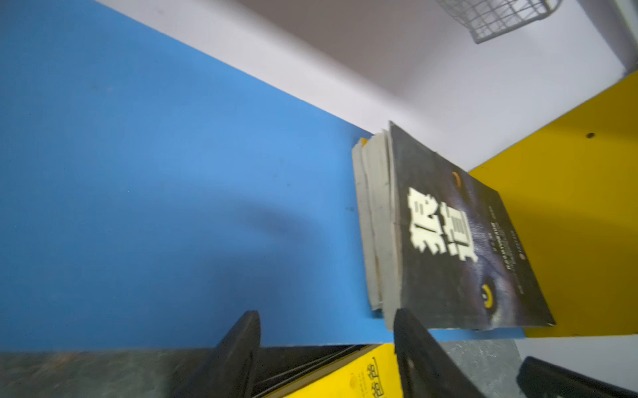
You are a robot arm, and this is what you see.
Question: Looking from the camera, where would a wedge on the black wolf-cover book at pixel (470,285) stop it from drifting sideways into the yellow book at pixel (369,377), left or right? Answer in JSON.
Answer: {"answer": "left"}

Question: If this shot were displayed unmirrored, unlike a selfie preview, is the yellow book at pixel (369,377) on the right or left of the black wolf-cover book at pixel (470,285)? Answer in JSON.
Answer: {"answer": "left"}

